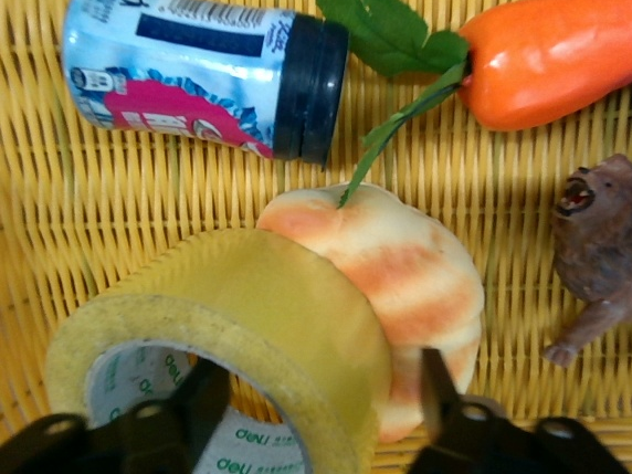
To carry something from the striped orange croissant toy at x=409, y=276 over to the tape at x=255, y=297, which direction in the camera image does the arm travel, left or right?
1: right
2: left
2: left

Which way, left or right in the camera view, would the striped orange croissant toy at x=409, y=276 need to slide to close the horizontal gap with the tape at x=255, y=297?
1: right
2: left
2: left

